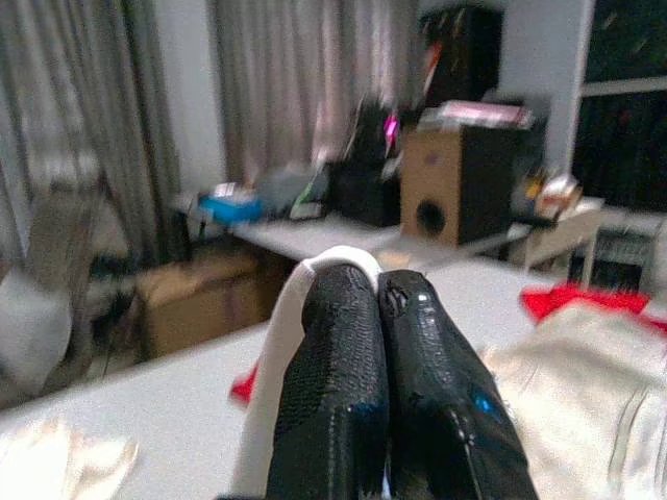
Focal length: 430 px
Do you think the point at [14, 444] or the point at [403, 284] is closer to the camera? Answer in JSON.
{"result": "point at [403, 284]"}
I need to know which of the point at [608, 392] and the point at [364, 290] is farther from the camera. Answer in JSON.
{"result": "point at [608, 392]"}
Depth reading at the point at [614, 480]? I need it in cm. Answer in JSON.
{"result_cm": 41.6}
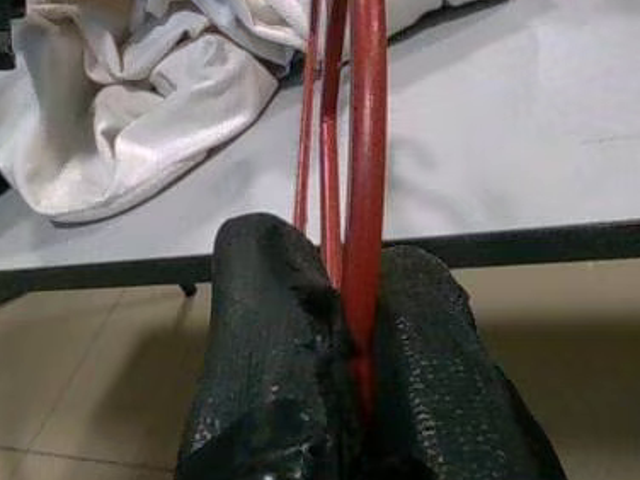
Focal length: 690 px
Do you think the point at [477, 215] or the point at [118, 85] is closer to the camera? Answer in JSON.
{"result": "point at [477, 215]"}
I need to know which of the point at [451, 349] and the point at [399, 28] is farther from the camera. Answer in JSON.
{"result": "point at [399, 28]"}
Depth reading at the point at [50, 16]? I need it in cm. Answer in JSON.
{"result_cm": 34.2}
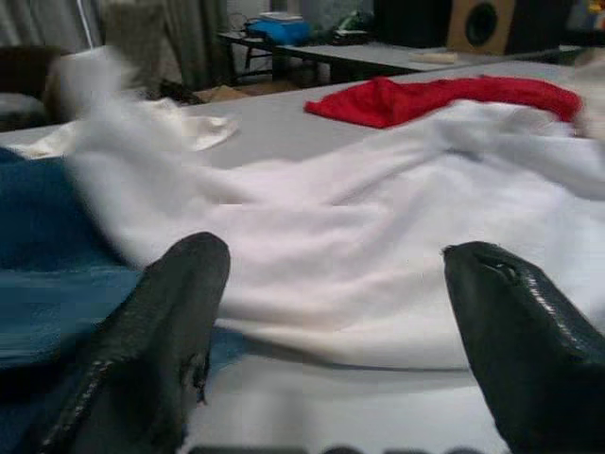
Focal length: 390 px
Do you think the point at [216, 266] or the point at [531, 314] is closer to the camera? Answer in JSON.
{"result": "point at [531, 314]"}
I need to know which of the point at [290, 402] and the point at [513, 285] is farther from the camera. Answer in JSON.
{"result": "point at [290, 402]"}
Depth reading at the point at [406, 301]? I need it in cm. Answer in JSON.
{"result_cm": 19.4}
